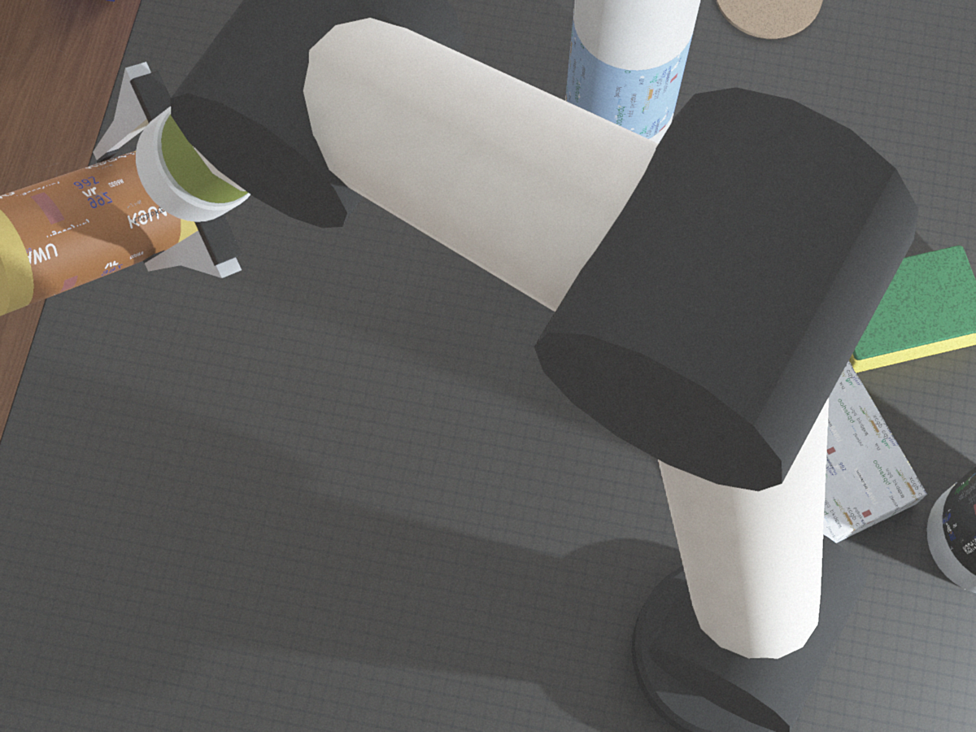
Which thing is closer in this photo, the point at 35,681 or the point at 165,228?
the point at 165,228

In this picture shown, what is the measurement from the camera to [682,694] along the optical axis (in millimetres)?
1026

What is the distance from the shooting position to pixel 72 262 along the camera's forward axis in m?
0.84

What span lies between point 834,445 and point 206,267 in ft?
1.65

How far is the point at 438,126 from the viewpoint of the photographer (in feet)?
1.93

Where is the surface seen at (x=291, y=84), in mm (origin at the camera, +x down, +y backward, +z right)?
(-124, -647, -87)

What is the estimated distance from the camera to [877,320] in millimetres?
1112

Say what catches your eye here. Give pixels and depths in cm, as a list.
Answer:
- bottle (79,231): 83.7 cm

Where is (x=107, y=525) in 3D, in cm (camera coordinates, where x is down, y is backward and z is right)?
(12.0, -110.2, -28.6)

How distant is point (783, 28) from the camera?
4.050ft

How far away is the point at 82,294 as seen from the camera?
45.78 inches

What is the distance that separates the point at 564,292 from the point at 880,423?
0.61 m

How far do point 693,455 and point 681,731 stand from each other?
569 millimetres

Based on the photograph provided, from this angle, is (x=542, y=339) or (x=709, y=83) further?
(x=709, y=83)

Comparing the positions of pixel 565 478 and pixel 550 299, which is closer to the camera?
pixel 550 299

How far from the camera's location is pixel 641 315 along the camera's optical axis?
0.48 meters

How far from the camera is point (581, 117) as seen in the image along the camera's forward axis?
0.57 m

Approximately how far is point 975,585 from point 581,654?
11.43 inches
